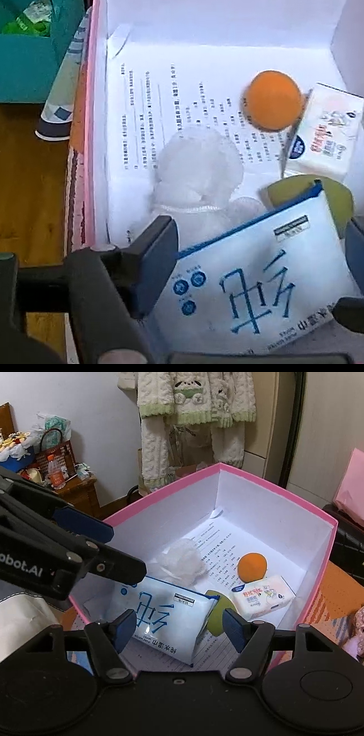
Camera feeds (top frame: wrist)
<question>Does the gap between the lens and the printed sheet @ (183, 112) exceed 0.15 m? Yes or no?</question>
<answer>Yes.</answer>
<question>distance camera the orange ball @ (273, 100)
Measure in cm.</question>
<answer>Around 32.2 cm.</answer>
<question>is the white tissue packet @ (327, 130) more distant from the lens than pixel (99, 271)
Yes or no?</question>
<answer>Yes.</answer>
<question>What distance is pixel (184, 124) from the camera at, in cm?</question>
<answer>Around 34.0 cm.</answer>
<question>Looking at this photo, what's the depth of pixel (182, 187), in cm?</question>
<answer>Around 26.2 cm.</answer>
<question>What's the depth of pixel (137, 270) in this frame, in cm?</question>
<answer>Around 11.7 cm.</answer>
